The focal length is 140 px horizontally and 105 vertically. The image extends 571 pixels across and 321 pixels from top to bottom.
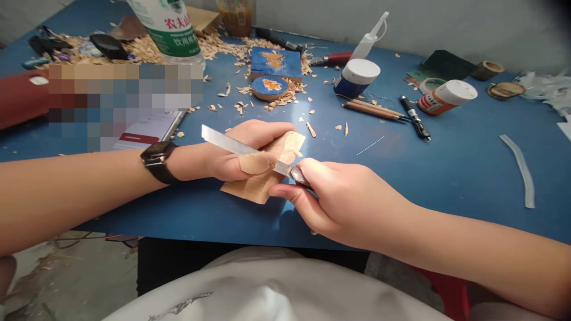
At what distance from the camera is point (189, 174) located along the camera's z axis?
14.0 centimetres

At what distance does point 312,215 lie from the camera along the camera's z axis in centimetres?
11.1

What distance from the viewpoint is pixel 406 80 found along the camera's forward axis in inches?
13.16

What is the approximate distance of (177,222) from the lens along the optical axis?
6.61 inches

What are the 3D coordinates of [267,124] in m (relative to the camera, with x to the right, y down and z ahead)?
(-0.016, -0.050, 0.139)

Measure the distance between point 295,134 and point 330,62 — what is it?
0.33m

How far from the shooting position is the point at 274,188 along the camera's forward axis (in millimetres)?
115

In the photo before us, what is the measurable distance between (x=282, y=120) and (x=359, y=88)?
0.564 feet

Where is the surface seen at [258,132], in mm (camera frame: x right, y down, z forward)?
(-24, -38, 133)

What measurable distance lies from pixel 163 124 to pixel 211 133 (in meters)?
0.16

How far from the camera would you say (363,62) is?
0.807 ft

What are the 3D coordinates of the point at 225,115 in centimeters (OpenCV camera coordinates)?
(-9.8, -10.5, 23.4)

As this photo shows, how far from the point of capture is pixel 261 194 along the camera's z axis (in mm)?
115

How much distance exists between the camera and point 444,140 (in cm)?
27.8

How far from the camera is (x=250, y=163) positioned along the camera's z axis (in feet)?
0.31

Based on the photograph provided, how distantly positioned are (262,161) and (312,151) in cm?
14.8

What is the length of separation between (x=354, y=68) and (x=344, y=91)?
1.82 inches
